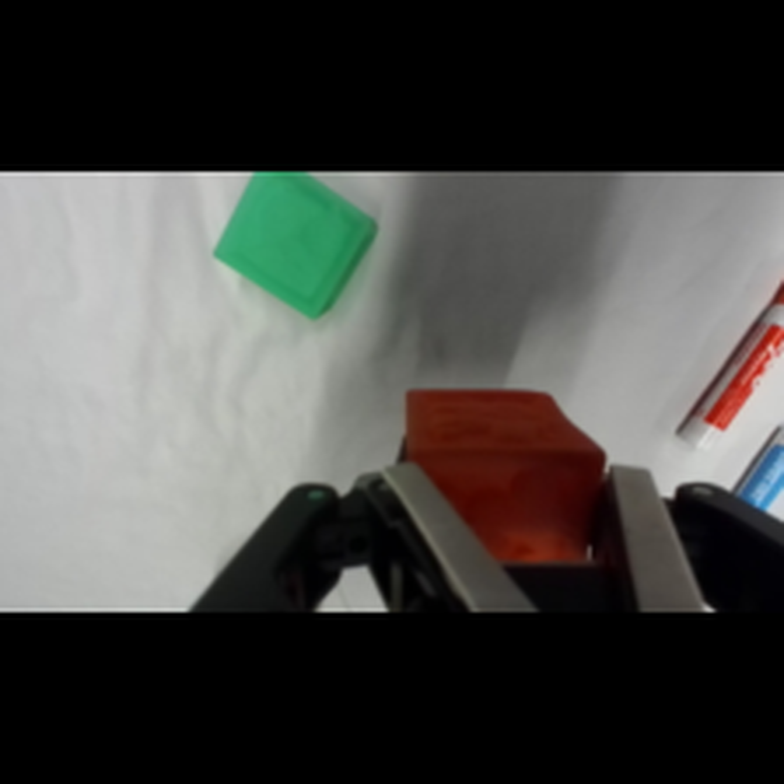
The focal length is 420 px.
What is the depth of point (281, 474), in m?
0.289
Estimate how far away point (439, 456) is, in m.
0.119
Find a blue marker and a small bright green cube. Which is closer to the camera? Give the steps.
Blue marker: at (761, 488), depth ≈ 27.8 cm
Small bright green cube: at (295, 239), depth ≈ 19.9 cm
Compare the depths: 19.9 < 27.8
Closer: small bright green cube
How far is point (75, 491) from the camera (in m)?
0.293
